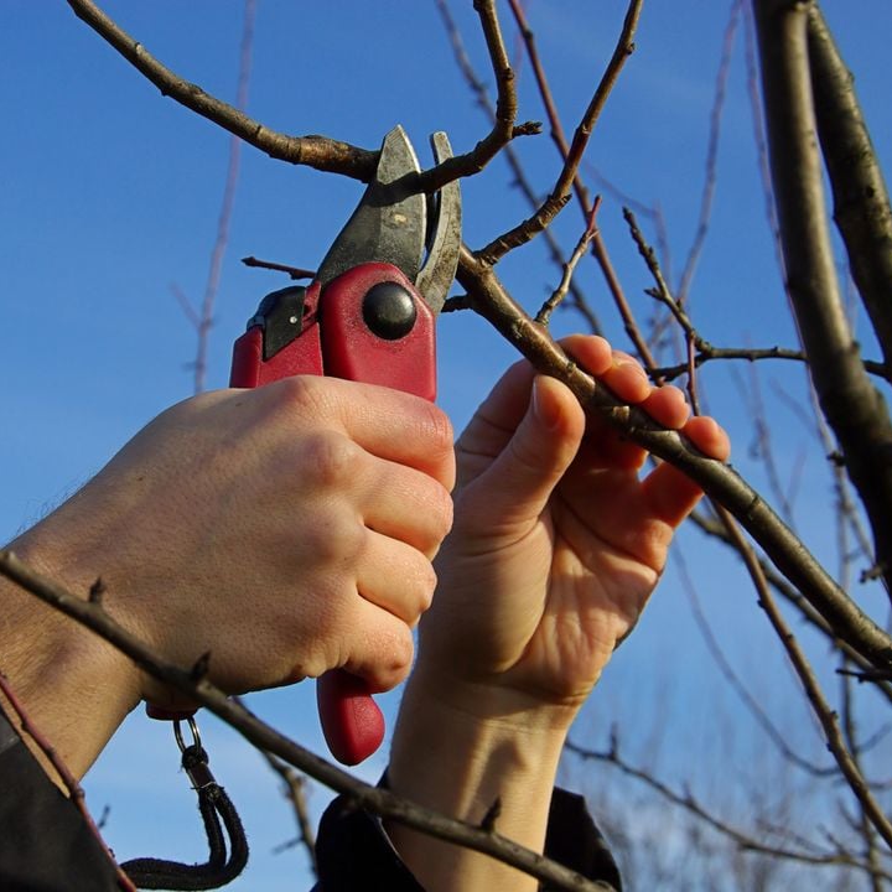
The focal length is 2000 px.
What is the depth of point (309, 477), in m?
0.550
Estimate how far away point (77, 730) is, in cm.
53.5
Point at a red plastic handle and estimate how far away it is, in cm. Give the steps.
Position in the image: (351, 362)
Edge pixels: (343, 274), (347, 762)
Span in the image = √((347 - 343)² + (762 - 274)²) = 488 px
True span ≈ 15.3 cm
Distance from the camera = focal length × true span / span in the image = 2000 × 15.3 / 488 = 62.7 cm
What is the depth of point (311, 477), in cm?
55.0
